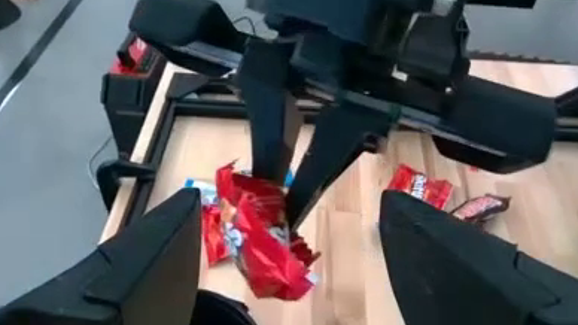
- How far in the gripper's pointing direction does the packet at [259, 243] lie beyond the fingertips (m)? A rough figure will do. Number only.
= 0.07
